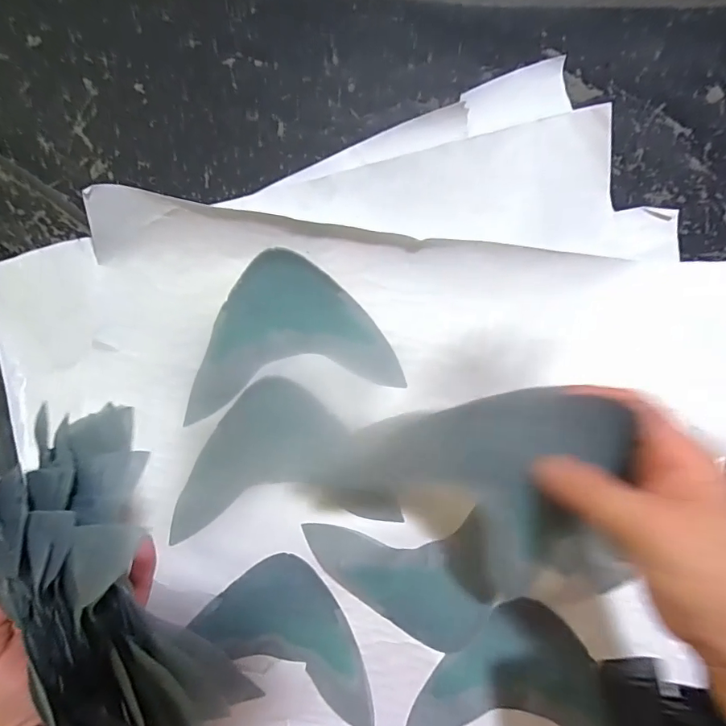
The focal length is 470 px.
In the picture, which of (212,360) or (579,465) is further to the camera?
(212,360)

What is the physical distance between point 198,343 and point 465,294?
0.696 feet

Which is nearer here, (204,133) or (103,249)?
(103,249)

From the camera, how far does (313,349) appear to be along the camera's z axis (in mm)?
374

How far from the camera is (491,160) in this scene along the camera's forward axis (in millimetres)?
365

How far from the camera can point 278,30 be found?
396 mm

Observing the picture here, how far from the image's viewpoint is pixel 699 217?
41.3cm

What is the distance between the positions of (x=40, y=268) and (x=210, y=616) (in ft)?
0.966

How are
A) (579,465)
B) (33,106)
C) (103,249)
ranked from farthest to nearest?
(33,106), (103,249), (579,465)

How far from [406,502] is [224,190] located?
0.959ft

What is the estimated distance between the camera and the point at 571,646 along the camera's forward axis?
345 millimetres

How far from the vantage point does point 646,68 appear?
0.414 m

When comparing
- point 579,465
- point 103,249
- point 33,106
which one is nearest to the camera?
point 579,465

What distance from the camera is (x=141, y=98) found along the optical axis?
383mm

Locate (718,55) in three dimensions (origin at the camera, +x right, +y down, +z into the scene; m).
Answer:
(0.286, -0.249, 0.418)

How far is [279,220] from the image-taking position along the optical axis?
35.0cm

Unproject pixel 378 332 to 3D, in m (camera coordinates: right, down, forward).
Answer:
(0.011, -0.024, 0.376)

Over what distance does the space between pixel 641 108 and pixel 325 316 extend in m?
0.311

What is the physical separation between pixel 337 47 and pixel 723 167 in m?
0.330

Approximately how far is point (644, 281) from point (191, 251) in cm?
34.8

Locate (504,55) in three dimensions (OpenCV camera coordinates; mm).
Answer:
(114, -250, 408)

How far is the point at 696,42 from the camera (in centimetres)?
41.6
